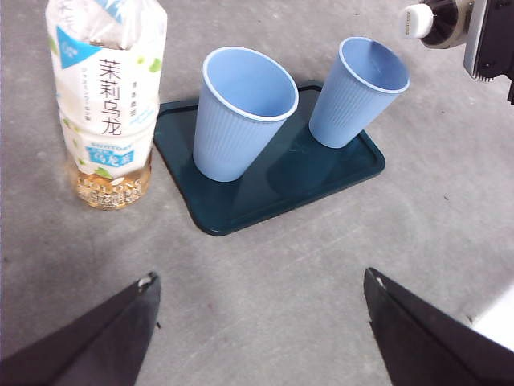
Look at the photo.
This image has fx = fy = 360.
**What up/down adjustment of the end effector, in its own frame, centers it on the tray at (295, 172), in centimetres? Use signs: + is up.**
-4.9

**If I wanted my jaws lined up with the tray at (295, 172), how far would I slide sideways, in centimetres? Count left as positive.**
-3.5

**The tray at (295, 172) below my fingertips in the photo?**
no

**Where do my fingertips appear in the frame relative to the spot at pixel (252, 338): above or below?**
above

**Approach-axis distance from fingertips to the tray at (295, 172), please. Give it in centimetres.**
28.4

